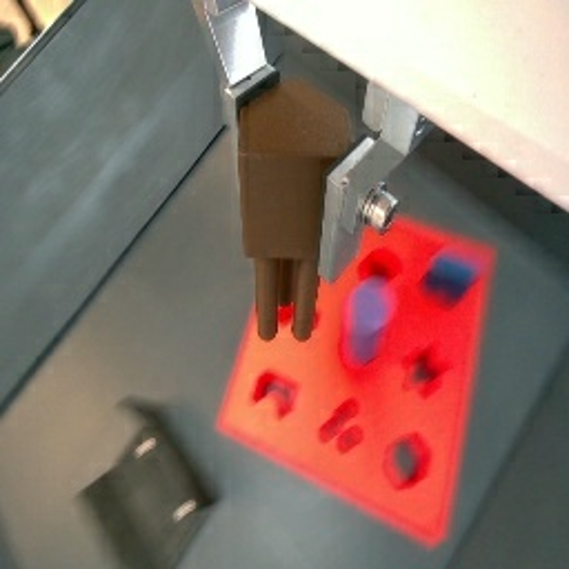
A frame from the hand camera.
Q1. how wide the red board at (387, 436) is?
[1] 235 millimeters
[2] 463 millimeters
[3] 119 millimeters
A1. [1]

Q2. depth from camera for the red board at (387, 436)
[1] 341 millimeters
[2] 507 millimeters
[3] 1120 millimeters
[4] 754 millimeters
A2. [1]

